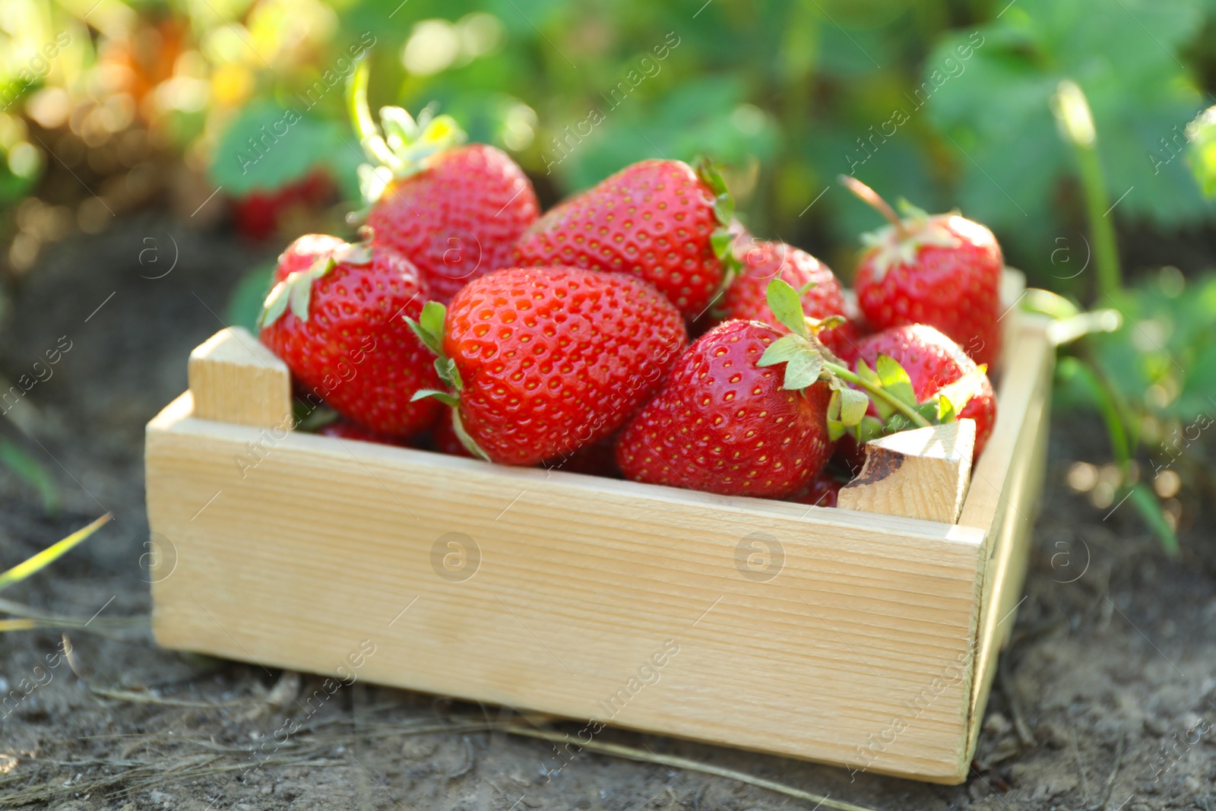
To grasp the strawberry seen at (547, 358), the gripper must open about 1.3 in.
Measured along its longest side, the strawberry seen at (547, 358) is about 1.8 in.
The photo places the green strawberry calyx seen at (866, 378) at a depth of 11.6 in.
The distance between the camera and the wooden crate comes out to 12.1 in.
